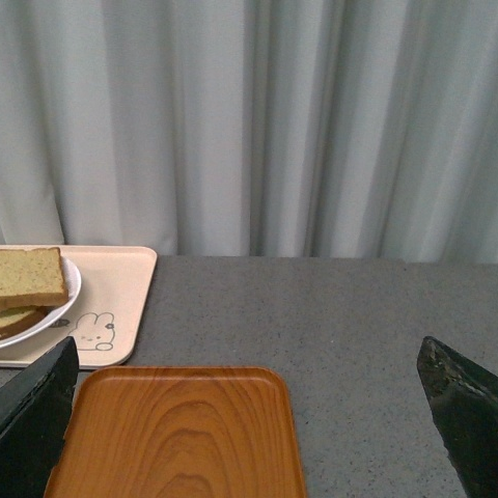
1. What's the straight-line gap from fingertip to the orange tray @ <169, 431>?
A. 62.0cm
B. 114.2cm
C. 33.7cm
C.
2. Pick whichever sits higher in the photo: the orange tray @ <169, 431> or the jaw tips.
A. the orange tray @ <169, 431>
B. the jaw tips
B.
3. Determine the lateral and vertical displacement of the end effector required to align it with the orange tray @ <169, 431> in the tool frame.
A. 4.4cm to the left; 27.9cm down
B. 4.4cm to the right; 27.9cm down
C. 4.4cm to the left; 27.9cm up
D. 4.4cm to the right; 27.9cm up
A.
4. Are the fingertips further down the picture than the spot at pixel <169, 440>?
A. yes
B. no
B.
